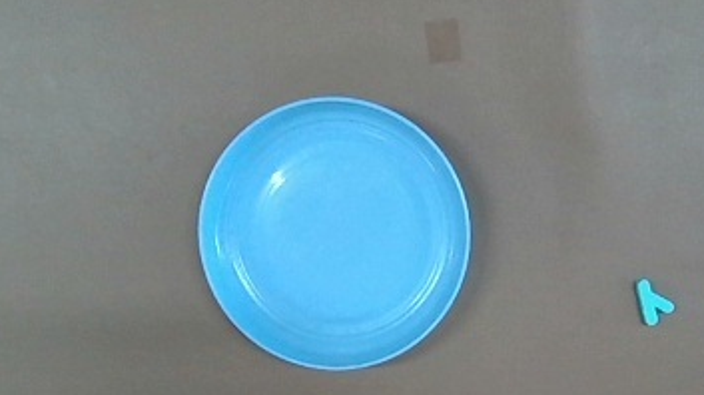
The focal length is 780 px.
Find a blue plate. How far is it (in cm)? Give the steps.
Pixel: (338, 230)
Edges: (335, 96), (335, 370)
Span in pixels = 370 − 96 = 274 px
True span ≈ 19.9 cm
Depth = focal length × true span / span in pixels = 780 × 19.9 / 274 = 56.6 cm
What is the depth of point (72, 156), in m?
0.59
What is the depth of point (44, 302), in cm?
60.3
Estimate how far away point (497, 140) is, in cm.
56.9
